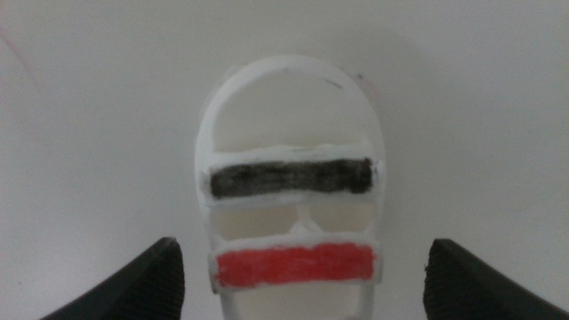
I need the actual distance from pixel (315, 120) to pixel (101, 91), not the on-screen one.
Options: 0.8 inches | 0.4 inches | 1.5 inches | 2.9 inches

2.9 inches

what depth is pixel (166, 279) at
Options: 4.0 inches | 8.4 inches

4.0 inches

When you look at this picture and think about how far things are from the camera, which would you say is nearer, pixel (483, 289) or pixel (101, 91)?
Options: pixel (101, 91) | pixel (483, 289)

pixel (483, 289)

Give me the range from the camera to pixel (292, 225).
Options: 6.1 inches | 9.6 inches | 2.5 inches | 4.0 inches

4.0 inches

